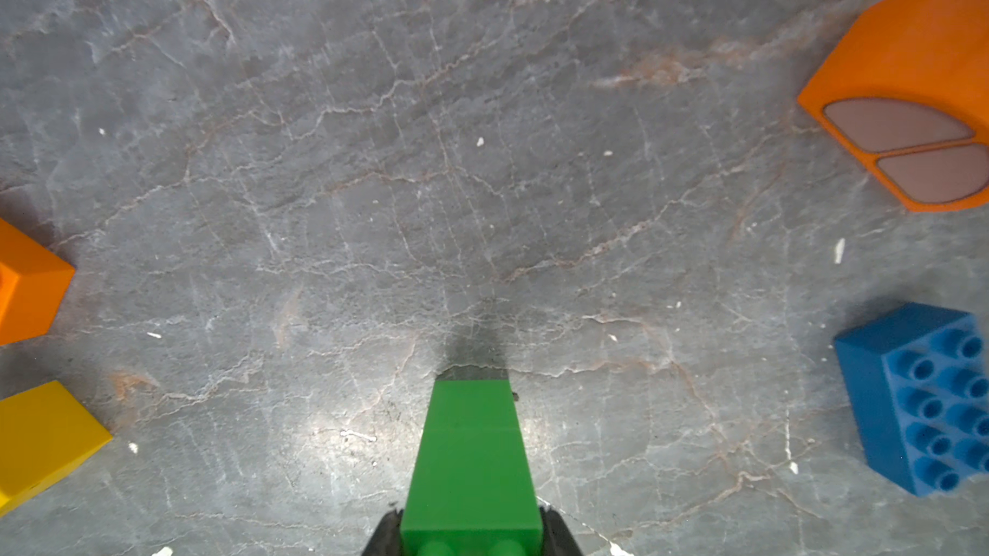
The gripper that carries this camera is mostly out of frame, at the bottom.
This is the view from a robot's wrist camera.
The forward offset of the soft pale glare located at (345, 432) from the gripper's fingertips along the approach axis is 0.060 metres.
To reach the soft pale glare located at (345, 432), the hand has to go left.
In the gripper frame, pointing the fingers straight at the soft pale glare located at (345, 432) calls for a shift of 0.057 metres to the left and 0.023 metres down.
